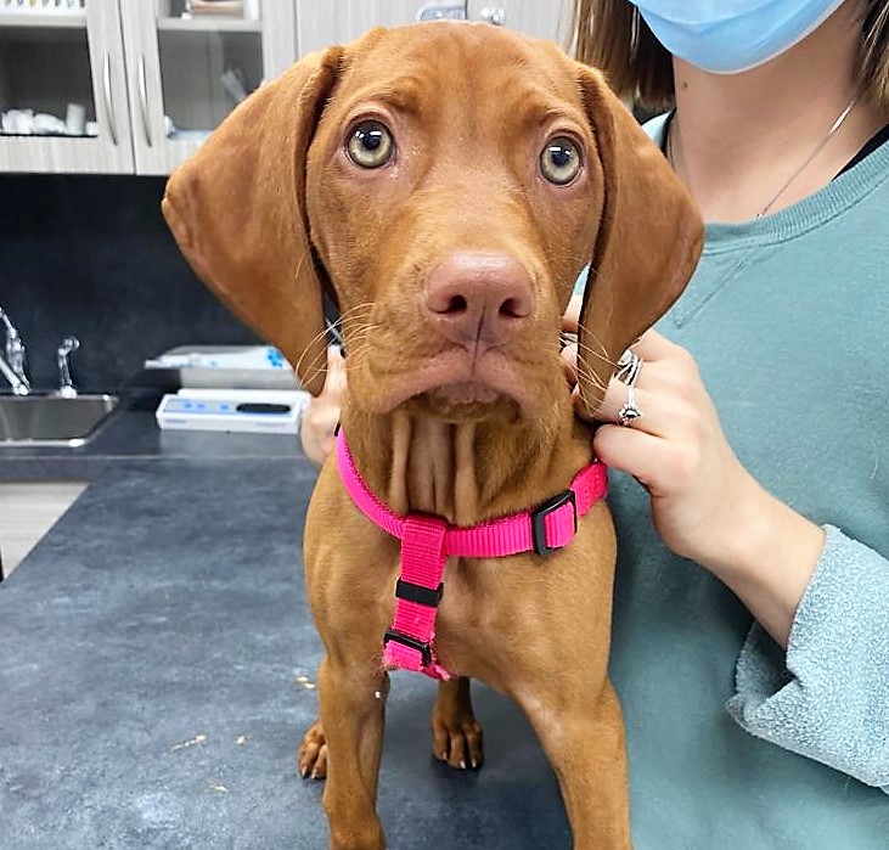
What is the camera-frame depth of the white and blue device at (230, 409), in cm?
243.9
